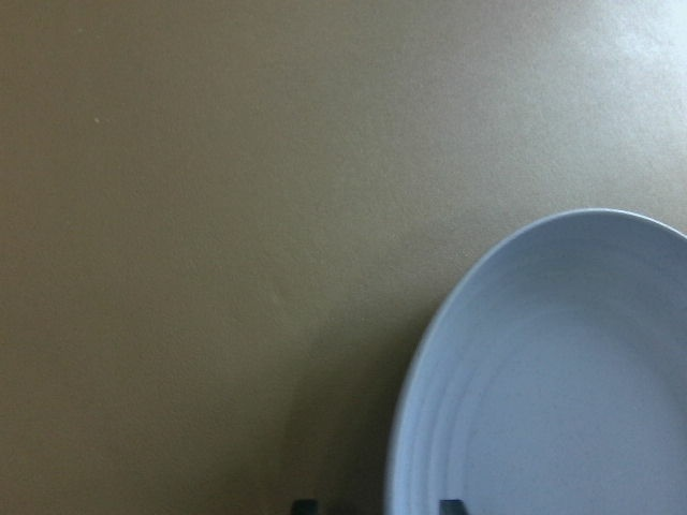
| camera depth of the spot at pixel column 289, row 327 | 17.3cm. |
| distance from camera to the spot at pixel column 313, row 350 | 17.5cm. |
| the spot at pixel column 156, row 469 distance to camera | 14.8cm. |
| depth reading for the spot at pixel column 567, row 447 | 19.9cm. |
| lens-to-spot at pixel column 236, row 43 distance | 19.0cm. |
| spatial distance the spot at pixel column 313, row 350 to the spot at pixel column 567, row 447 | 11.1cm. |
| depth at the spot at pixel column 450, row 210 | 21.0cm. |
| the spot at pixel column 155, row 311 distance to camera | 15.8cm. |
